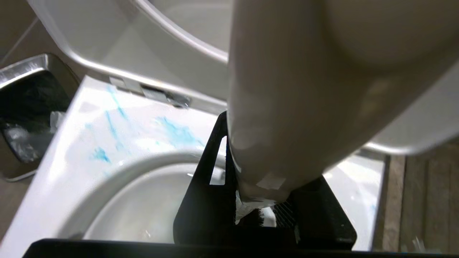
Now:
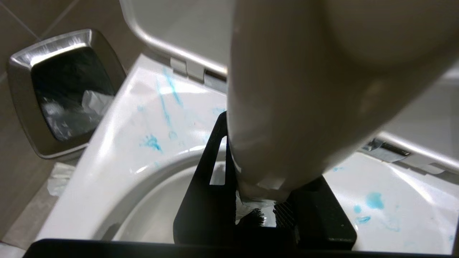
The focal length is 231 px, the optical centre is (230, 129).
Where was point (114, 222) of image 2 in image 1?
[75, 230]
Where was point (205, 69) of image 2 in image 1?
[141, 84]
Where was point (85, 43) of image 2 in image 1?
[42, 68]
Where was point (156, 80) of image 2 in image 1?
[101, 97]
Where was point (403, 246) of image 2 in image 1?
hidden
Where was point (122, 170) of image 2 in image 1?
[74, 182]
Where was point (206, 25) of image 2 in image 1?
[127, 47]
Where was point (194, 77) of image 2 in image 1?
[135, 92]
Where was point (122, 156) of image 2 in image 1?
[73, 170]
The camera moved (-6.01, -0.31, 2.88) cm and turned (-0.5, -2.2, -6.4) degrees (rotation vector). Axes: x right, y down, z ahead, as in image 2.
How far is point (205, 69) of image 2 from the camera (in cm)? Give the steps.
Match in image 1: (141, 84)
Lens distortion: small
Corrected for the turn = (141, 84) rotated by (0.5, 2.2, 6.4) degrees = (156, 73)
Shift in x = 156 − 205 = -49 px
Pixels from centre = 156 − 230 = -74 px
Depth = (focal length × move right − pixels from centre × move ahead) / shift = (231 × (-6.01) − (-74) × 2.88) / (-49) = (-1388.31 − (-213.12)) / (-49) = -1175.19 / (-49) = 24.0 cm
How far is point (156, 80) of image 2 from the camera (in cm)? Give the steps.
Match in image 1: (101, 97)
Lens distortion: small
Corrected for the turn = (101, 97) rotated by (0.5, 2.2, 6.4) degrees = (117, 82)
Shift in x = 117 − 156 = -39 px
Pixels from centre = 117 − 230 = -113 px
Depth = (focal length × move right − pixels from centre × move ahead) / shift = (231 × (-6.01) − (-113) × 2.88) / (-39) = (-1388.31 − (-325.44)) / (-39) = -1062.87 / (-39) = 27.3 cm
